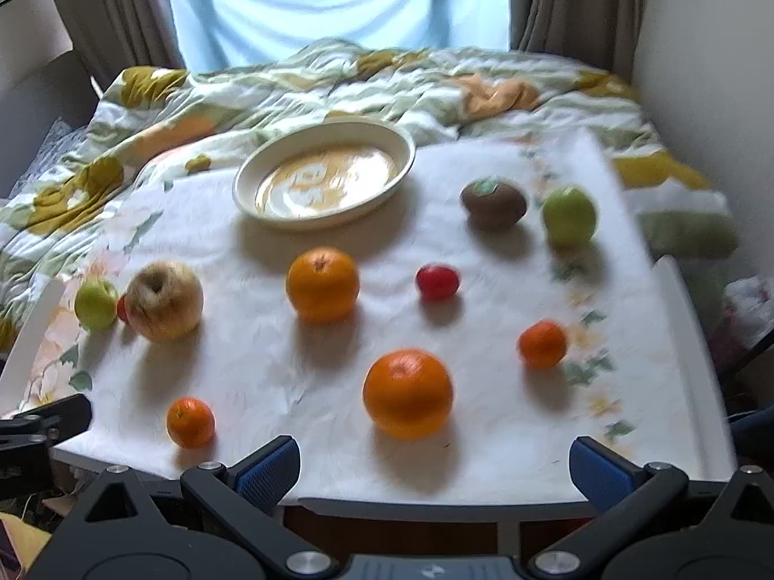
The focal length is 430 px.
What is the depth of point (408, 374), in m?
0.25
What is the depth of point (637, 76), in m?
1.07
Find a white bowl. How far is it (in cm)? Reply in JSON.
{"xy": [300, 199], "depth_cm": 40.8}
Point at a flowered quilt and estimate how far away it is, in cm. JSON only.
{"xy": [158, 125], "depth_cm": 81.4}
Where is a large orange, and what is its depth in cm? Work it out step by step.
Location: (408, 391)
Endpoints: (394, 351), (422, 436)
Apparent span = sqrt((422 - 394)^2 + (436 - 351)^2) = 89 px
Physical span ≈ 5.5 cm
Depth = focal length * physical span / apparent span = 430 * 5.5 / 89 = 26.6 cm
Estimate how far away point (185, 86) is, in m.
0.85
